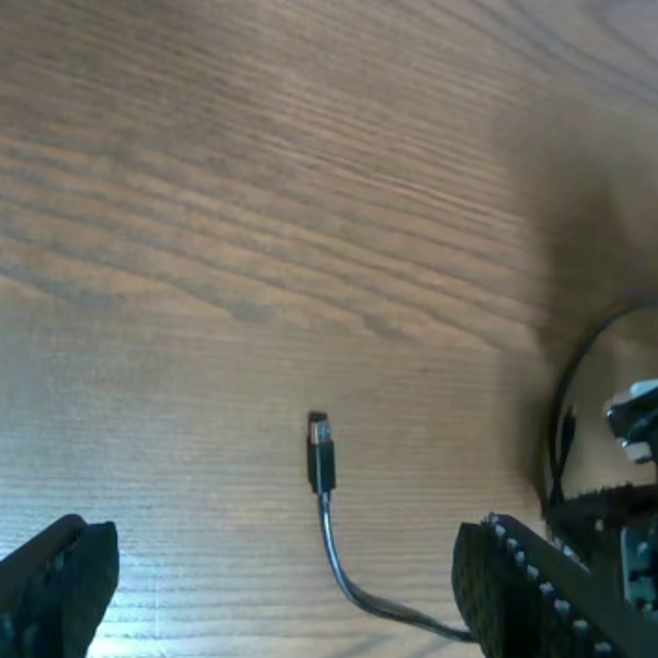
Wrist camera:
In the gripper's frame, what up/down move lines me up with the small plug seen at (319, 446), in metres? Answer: The up/down offset of the small plug seen at (319, 446) from the tool axis, in the end effector's frame, is 0.130 metres down.
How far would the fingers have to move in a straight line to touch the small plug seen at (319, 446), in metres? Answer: Around 0.242 metres to the small plug seen at (319, 446).
